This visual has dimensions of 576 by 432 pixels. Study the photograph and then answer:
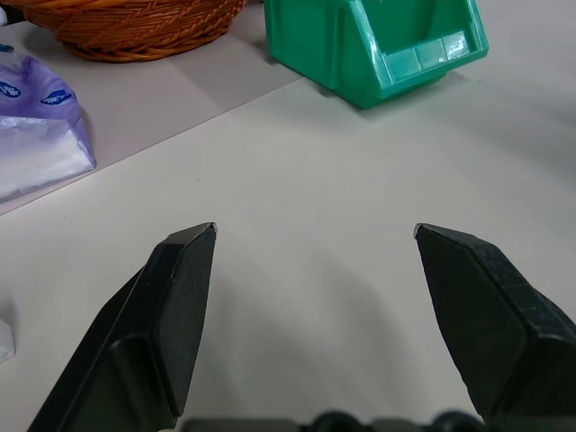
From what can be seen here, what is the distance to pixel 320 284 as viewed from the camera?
15.9 centimetres

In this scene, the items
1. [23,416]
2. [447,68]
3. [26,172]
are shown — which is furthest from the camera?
[447,68]

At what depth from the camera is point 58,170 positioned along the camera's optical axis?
8.15 inches

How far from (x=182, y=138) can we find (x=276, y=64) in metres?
0.123

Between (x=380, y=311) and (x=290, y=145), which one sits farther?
(x=290, y=145)

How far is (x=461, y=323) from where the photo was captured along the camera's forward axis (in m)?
0.078

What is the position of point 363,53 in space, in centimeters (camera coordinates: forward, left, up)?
(23.9, -5.1, 11.2)

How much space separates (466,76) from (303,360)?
0.284 meters

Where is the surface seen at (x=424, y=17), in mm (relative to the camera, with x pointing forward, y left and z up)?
(294, -114, 168)

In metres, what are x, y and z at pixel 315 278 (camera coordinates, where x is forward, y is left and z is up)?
(0.162, -0.012, -0.028)

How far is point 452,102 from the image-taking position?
0.893 feet

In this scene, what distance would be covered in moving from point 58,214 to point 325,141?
16.7 centimetres

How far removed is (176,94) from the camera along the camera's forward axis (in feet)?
0.957

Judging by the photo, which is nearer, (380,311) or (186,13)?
(380,311)

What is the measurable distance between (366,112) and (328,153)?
0.187 feet

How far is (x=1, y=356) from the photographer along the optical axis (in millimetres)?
137

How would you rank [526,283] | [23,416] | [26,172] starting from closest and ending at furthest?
[526,283] → [23,416] → [26,172]

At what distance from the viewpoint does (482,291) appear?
70 millimetres

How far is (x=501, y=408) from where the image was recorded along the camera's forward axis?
2.64 inches

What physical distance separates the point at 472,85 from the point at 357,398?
272mm

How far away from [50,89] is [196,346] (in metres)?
0.225

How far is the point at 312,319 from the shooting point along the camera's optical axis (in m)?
0.147
